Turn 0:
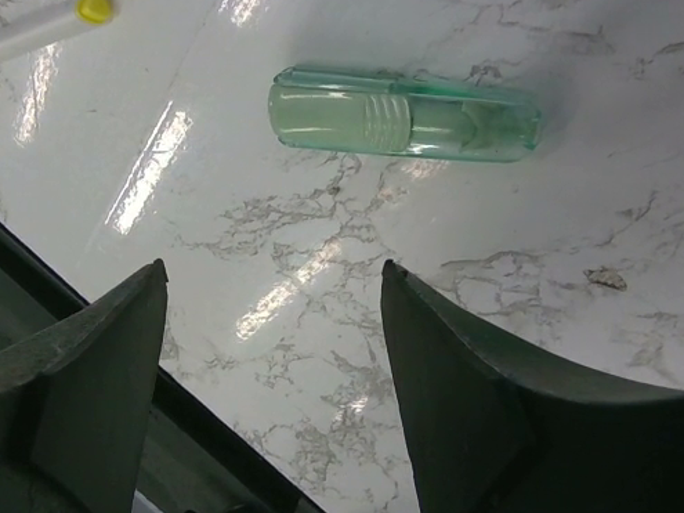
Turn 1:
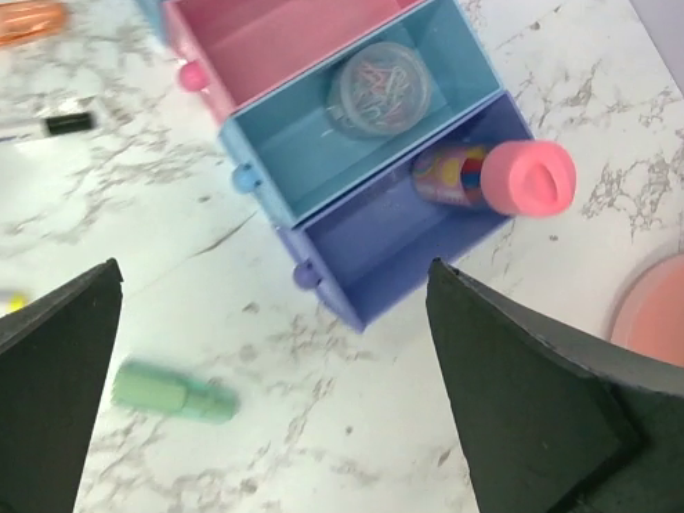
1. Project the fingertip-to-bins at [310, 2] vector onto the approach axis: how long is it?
Roughly 286 mm ahead of the tips.
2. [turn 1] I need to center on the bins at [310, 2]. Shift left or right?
Hmm, right.
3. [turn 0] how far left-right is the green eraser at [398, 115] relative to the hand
I'd say 39 mm to the right.
